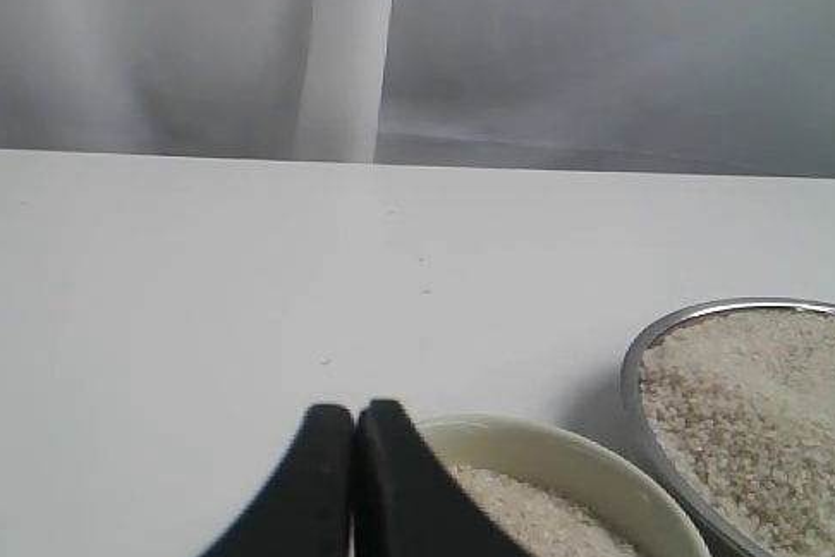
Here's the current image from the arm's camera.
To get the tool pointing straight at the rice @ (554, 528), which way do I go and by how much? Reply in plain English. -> Aiming the tool tip at the rice @ (554, 528) without moving forward requires 7.6 cm to the right and 13.1 cm down.
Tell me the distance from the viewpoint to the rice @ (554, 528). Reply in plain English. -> From where the picture was taken, the rice @ (554, 528) is about 32.0 cm away.
